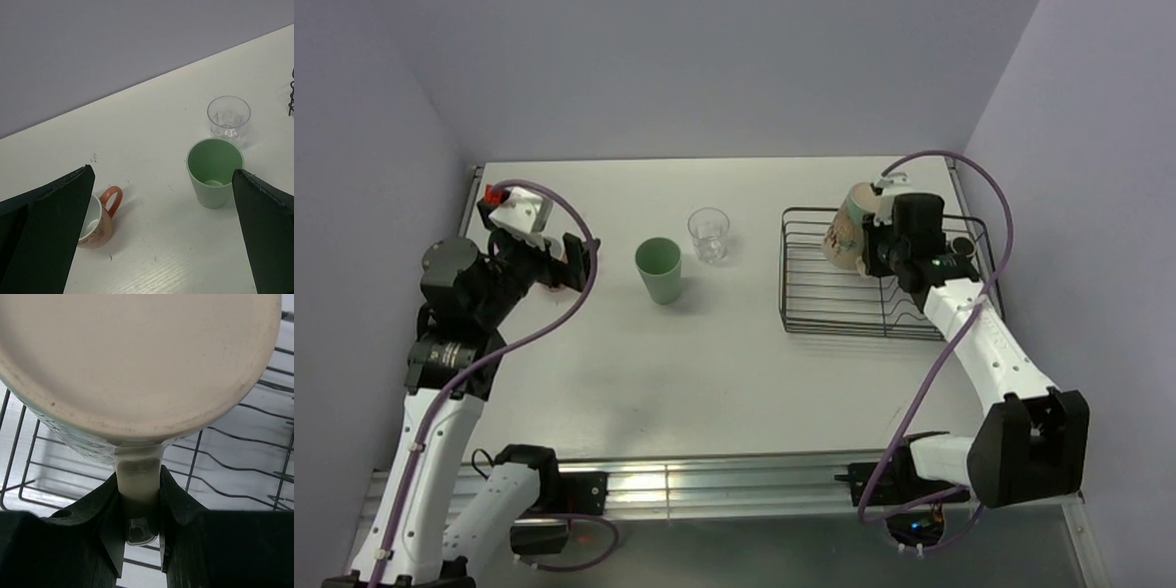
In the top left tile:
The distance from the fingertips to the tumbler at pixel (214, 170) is 0.33 meters.
